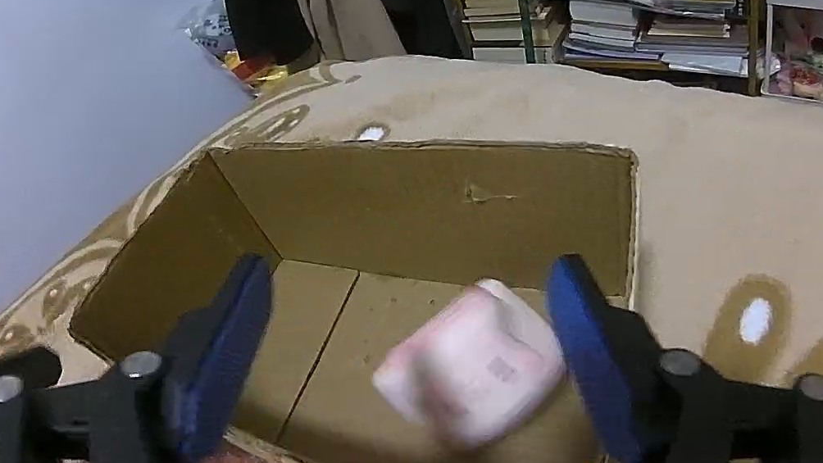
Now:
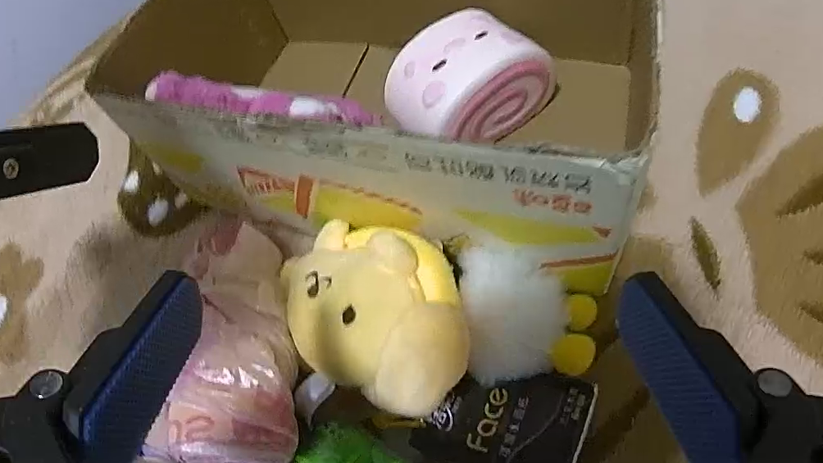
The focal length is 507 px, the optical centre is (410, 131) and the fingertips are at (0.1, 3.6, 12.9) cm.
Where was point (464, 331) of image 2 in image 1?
out of view
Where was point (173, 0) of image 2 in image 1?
[152, 237]
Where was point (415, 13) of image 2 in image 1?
[403, 249]
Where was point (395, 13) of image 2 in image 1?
[383, 248]
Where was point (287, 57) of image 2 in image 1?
[281, 276]
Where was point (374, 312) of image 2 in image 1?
out of view
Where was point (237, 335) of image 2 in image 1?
out of view
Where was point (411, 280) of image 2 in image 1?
out of view
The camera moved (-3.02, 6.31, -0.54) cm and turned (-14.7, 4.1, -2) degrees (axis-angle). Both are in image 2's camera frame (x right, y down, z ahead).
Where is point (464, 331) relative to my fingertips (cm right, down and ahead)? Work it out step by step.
Same point in image 1: out of view, so can't triangulate
Depth ≈ 14.6 cm
Right of the camera ≈ 1.7 cm
Down from the camera ≈ 6.1 cm
From the fingertips = (right, down, depth) − fingertips = (1.7, 6.1, 14.6) − (0.1, 3.6, 12.9) = (1.6, 2.5, 1.7) cm
Between the fingers? no
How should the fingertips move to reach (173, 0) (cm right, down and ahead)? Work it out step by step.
Same point in image 1: (152, 237)
Lens distortion: too large to triangulate
Depth ≈ 25.4 cm
Right of the camera ≈ -13.2 cm
Down from the camera ≈ -7.3 cm
From the fingertips = (right, down, depth) − fingertips = (-13.2, -7.3, 25.4) − (0.1, 3.6, 12.9) = (-13.3, -10.9, 12.5) cm
Between the fingers? no
